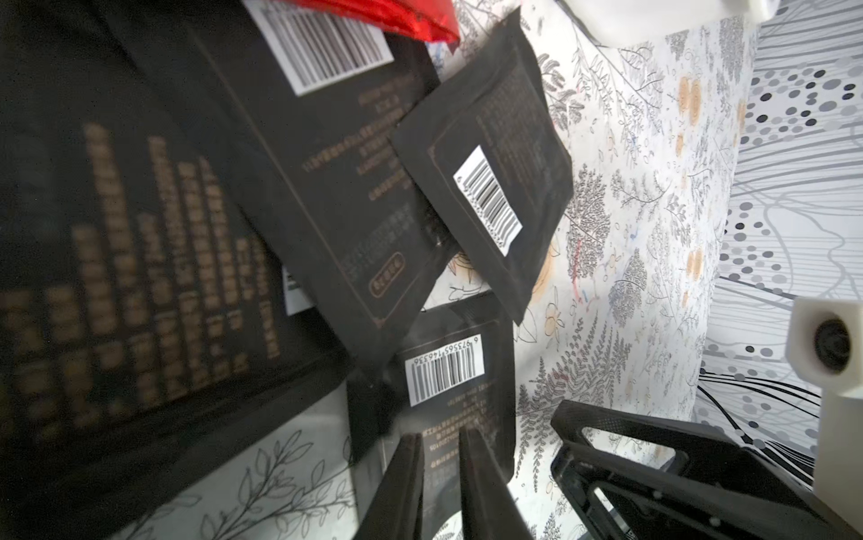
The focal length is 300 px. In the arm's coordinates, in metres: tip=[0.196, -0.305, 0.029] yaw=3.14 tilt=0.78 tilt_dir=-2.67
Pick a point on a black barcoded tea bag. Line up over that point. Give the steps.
Black barcoded tea bag: pixel (448, 374)
Where the gripper would land: (406, 419)
Offset right in the picture ~ 0.021 m
Offset up in the picture ~ 0.010 m
Picture right, in the arm's axes = (cos(yaw), sin(yaw)) = (cos(3.14), sin(3.14)) = (-1.000, 0.002)
Picture up, in the arm's axes = (-sin(yaw), cos(yaw)) = (-0.002, -1.000)
Move = offset right * picture right + offset up * picture up = 0.021 * (-1.000, 0.002) + 0.010 * (-0.002, -1.000) = (-0.021, -0.010) m
Target = tip + move = (0.196, -0.305) + (-0.021, -0.010) = (0.175, -0.315) m
Length of the move = sqrt((-0.021)**2 + (-0.010)**2) = 0.023 m
Lined up before moving (within 0.02 m)? 0.023 >= 0.02, so no
